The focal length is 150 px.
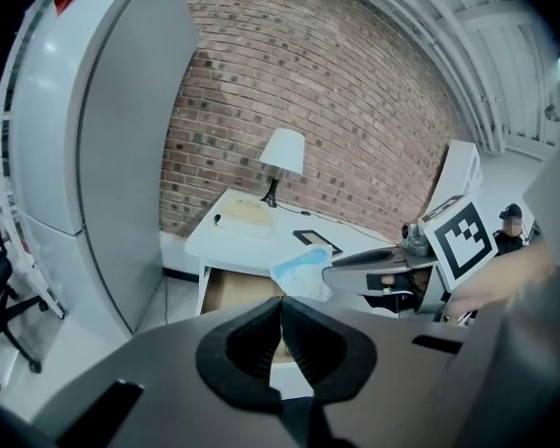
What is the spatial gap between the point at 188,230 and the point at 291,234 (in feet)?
2.369

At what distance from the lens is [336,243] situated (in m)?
0.585

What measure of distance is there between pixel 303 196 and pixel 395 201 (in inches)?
34.14

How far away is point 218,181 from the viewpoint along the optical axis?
0.780 meters

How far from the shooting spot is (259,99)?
636mm

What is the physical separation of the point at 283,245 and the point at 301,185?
0.559m

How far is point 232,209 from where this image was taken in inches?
16.82

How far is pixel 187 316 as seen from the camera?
735mm

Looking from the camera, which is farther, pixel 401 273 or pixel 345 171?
pixel 345 171

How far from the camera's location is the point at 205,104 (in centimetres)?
59.2

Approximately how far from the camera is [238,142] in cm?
71.5

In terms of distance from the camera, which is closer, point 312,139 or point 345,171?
point 312,139

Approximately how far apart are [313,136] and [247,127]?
367 mm

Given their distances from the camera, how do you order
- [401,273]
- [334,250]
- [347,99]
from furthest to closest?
[347,99] → [334,250] → [401,273]

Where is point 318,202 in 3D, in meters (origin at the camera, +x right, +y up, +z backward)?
(0.252, 0.143, -0.954)

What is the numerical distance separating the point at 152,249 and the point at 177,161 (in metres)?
0.531

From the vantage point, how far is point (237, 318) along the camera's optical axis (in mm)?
72

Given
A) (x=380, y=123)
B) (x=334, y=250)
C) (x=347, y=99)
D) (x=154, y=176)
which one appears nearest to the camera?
(x=334, y=250)

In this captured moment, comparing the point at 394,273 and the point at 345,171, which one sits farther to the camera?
the point at 345,171

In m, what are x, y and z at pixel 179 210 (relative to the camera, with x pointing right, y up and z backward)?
(-0.607, 0.086, -0.797)

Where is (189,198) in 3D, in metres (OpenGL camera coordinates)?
(-0.528, 0.152, -0.783)

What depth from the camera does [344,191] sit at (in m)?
0.956

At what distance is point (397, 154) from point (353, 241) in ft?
2.782
